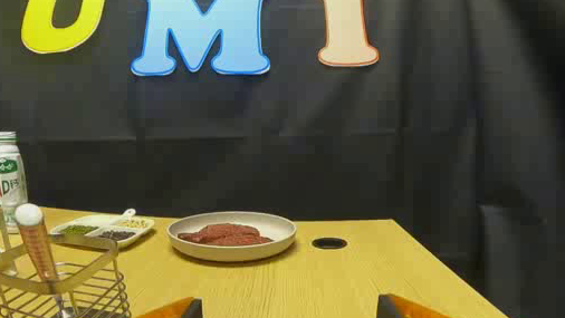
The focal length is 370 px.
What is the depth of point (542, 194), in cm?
66.0
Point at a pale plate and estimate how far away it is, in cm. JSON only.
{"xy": [275, 227], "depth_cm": 61.4}
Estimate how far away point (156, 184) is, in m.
0.843
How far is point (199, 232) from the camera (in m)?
0.564
